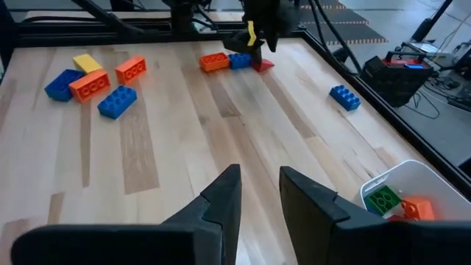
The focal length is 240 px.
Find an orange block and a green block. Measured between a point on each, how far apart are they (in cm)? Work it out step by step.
Orange block: pixel (131, 69), depth ≈ 47.7 cm
Green block: pixel (383, 199), depth ≈ 34.9 cm
Difference in the image plane ≈ 48.5 cm
Depth difference = 47.7 − 34.9 = 12.8 cm
Total distance = √(difference in the image plane² + depth difference²) = √(48.5² + 12.8²) = 50.2 cm
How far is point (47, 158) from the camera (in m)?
0.343
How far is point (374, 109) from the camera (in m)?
0.551
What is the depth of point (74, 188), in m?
0.321
